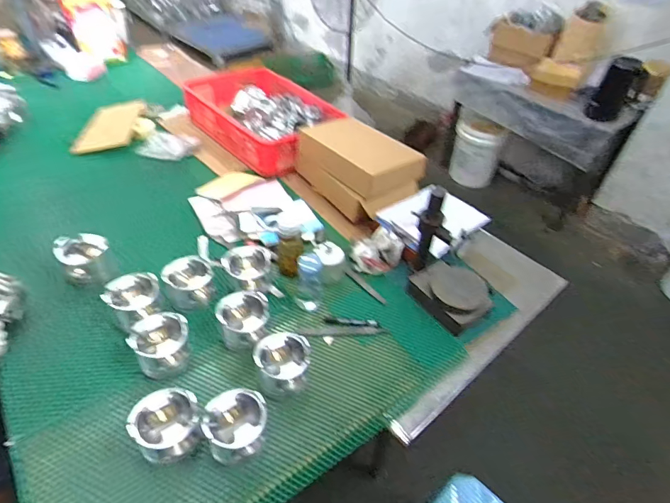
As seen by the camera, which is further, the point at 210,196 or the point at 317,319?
the point at 210,196

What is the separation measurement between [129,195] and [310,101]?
0.920 m

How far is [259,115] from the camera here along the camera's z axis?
1.701 metres

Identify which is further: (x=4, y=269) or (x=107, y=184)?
(x=107, y=184)

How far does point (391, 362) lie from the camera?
1.052 metres

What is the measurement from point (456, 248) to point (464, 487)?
0.606m

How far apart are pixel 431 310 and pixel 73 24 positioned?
241.1cm

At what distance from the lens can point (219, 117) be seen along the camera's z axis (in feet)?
5.371

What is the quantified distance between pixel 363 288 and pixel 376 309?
80mm

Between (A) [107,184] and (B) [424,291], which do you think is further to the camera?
(A) [107,184]

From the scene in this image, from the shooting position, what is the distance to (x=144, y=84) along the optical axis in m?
2.202

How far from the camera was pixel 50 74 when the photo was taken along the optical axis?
2.206 m

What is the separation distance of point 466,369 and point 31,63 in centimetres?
265.3

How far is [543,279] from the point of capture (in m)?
1.441

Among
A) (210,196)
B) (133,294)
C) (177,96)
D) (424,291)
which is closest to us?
(133,294)

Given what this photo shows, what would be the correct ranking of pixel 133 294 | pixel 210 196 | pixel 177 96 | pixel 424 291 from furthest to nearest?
pixel 177 96
pixel 210 196
pixel 424 291
pixel 133 294

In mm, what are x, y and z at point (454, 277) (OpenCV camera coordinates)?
(345, 73, 1166)

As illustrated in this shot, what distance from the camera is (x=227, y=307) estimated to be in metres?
0.947

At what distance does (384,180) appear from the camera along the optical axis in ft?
5.067

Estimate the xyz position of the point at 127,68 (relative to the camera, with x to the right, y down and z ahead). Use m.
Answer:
(-1.151, -1.014, 2.261)

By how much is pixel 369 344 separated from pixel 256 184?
74.1 cm

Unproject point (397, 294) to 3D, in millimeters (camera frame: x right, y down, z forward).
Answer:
(181, 123, 1174)

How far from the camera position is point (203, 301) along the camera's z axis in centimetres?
102.9
